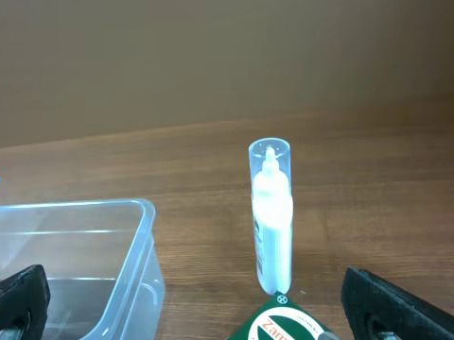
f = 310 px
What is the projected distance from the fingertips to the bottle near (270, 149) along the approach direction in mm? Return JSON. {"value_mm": 126}
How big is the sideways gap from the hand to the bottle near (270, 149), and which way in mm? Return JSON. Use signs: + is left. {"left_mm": -45}
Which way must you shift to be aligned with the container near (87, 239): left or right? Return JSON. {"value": "left"}
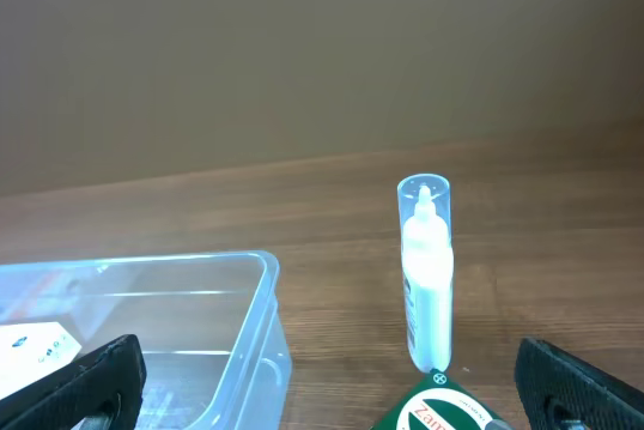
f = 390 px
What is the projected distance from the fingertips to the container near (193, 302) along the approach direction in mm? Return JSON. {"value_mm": 170}
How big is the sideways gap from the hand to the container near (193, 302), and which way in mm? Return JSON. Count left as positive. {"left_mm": 114}
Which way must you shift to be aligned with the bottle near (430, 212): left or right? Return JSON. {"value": "right"}
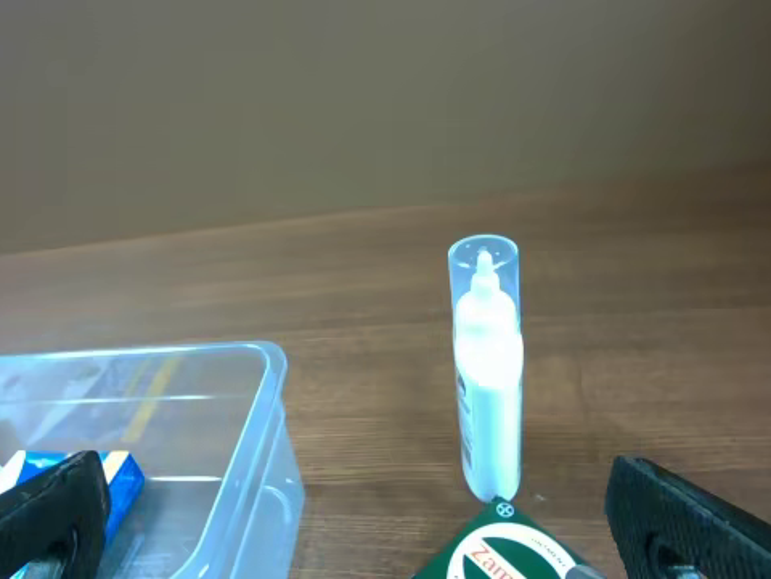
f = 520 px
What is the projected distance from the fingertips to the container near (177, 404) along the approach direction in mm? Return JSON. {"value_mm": 170}
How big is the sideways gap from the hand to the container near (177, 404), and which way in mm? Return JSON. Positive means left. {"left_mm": 112}
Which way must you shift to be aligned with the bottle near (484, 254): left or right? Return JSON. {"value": "right"}
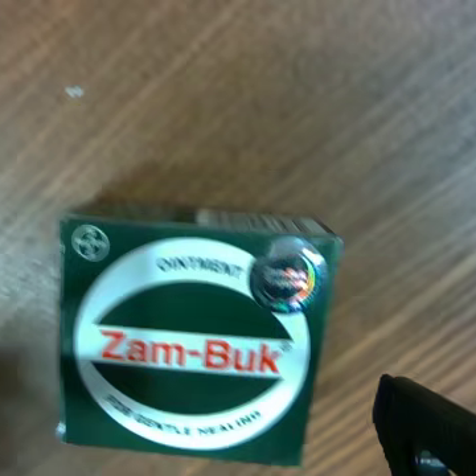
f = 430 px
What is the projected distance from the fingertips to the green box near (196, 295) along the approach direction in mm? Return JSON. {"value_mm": 14}
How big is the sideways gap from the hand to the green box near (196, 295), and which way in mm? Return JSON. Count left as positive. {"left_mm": -3}
